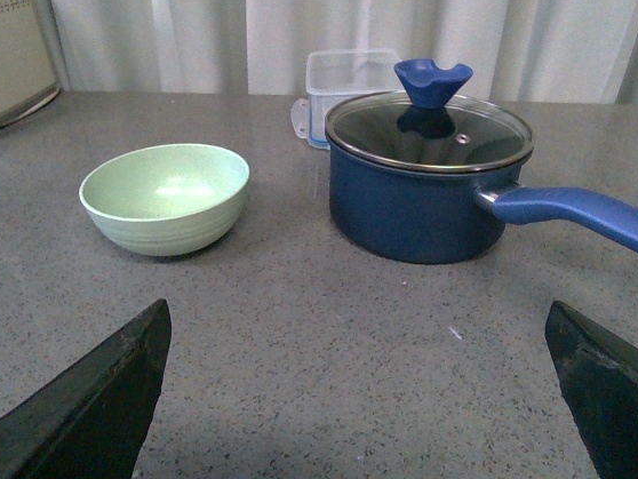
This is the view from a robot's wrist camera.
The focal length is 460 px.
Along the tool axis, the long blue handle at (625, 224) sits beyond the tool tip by 5.3in.
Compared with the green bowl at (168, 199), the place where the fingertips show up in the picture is lower.
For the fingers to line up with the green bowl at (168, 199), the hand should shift 5.7in to the left.
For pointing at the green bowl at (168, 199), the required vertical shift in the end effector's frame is down.
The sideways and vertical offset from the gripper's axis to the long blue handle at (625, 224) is 6.4in to the right and 2.4in down.
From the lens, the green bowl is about 17.0in away.
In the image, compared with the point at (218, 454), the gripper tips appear higher.
